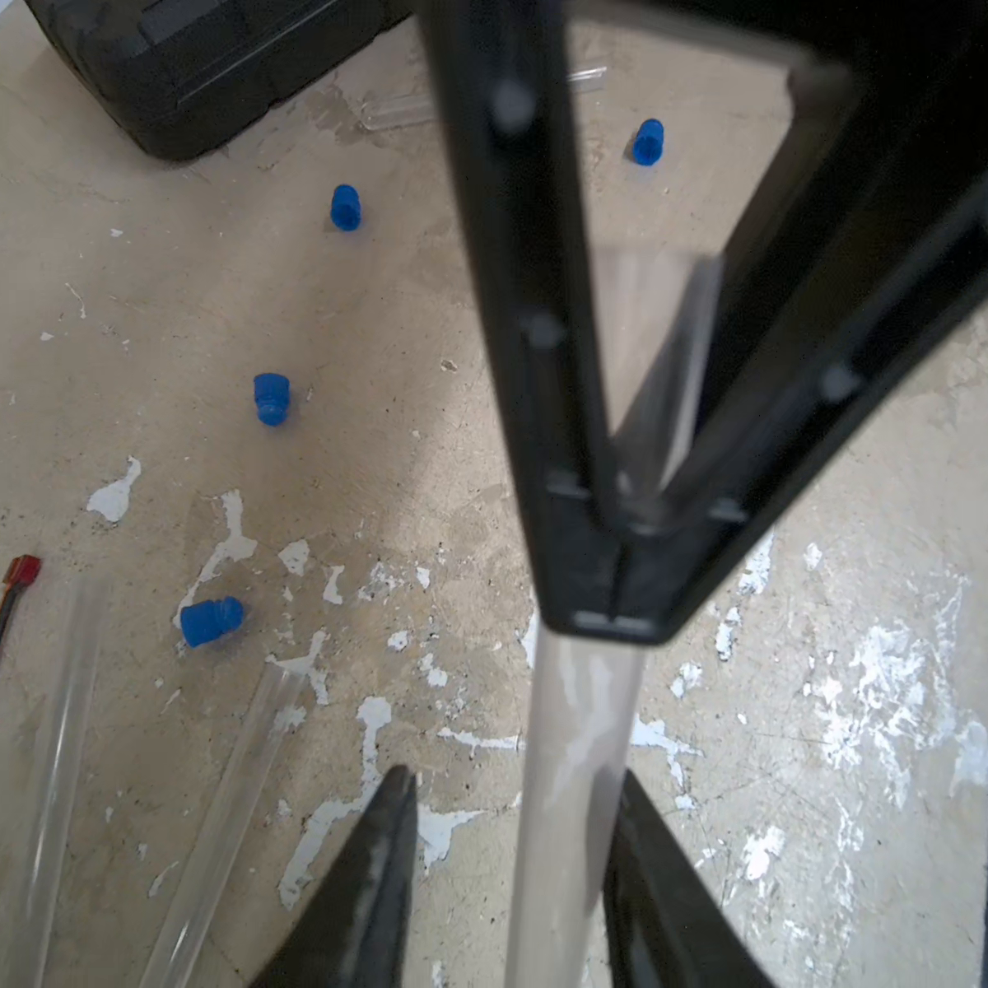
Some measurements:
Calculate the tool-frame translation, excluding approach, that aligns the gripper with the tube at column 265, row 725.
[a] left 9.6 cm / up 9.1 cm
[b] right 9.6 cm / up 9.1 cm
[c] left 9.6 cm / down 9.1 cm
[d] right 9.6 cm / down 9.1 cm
[c]
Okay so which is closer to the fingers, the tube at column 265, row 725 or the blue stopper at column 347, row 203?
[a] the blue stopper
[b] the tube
[b]
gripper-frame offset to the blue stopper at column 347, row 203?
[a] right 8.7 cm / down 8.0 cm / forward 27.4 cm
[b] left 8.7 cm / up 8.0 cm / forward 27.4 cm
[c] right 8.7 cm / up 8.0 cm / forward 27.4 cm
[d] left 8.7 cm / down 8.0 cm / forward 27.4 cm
[b]
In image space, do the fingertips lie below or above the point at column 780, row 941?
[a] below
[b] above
[b]
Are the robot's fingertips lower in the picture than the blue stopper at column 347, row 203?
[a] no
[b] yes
[b]
